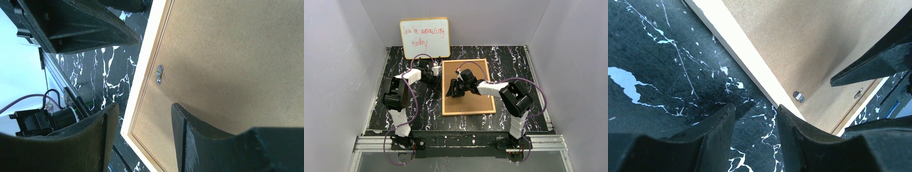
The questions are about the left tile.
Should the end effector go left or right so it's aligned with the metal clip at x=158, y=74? right
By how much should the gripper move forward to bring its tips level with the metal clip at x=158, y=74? about 36 mm
